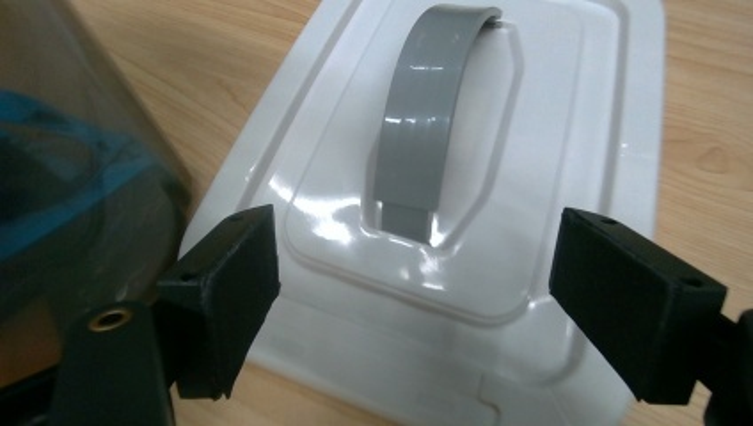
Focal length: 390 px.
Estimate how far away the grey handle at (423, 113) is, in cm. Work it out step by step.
Physical size ~ 2.3 cm
Opposite edges: (388, 102), (452, 123)
Apparent size = sqrt((452 - 388)**2 + (123 - 102)**2) = 67 px
Distance = focal length * physical size / apparent size = 390 * 2.3 / 67 = 13.4 cm
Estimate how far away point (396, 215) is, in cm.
14.4
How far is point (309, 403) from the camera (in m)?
0.134
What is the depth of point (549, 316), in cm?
13.6
